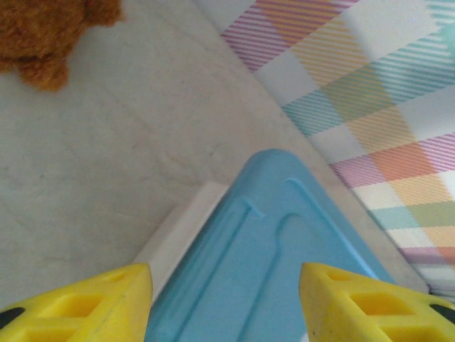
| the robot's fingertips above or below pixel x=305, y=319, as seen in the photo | above |
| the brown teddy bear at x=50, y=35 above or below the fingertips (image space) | above |
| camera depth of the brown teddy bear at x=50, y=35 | 23.9 centimeters |
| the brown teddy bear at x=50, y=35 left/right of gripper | left |
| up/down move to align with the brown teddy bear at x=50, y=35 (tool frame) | up by 7.3 centimeters |
